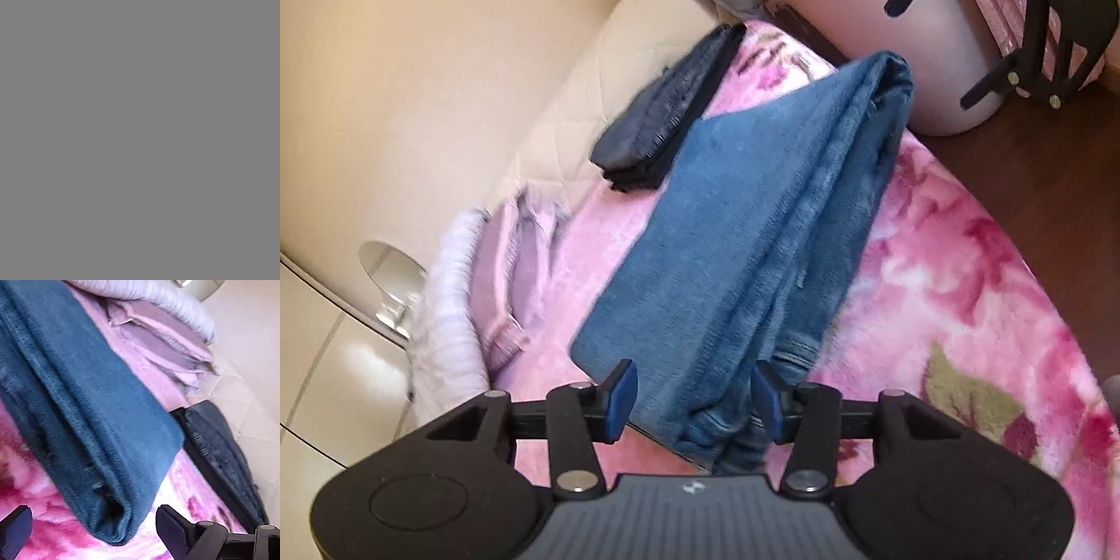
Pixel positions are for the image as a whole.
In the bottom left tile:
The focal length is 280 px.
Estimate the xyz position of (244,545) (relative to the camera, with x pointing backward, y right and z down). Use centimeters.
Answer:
(-7.9, 3.6, 4.0)

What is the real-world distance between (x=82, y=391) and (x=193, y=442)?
1.158 feet

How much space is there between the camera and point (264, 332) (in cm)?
121.6

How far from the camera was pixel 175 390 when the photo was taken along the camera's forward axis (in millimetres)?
948

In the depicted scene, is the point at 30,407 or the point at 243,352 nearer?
the point at 30,407

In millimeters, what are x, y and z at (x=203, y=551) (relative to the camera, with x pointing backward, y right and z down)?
(-73, 20, 38)

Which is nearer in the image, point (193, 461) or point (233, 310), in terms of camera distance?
point (193, 461)

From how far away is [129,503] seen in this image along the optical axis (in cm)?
20.1

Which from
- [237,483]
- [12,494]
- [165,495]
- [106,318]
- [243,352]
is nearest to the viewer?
[12,494]

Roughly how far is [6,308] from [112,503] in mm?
190

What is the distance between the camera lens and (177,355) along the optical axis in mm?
998

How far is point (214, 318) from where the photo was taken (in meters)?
1.470

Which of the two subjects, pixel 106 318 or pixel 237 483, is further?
pixel 106 318

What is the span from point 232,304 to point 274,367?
503 mm

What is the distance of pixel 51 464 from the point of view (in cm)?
19.8

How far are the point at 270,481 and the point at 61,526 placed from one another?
0.681m

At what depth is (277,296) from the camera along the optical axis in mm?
1238

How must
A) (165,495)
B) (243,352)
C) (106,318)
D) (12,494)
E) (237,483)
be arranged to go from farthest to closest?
(243,352), (106,318), (237,483), (165,495), (12,494)

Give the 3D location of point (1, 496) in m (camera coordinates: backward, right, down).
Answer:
(-0.180, -0.101, 0.057)

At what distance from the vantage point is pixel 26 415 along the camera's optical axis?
19.9 centimetres

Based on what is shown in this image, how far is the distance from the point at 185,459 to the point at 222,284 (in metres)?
1.480

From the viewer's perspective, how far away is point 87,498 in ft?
0.649

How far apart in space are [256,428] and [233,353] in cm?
58.7
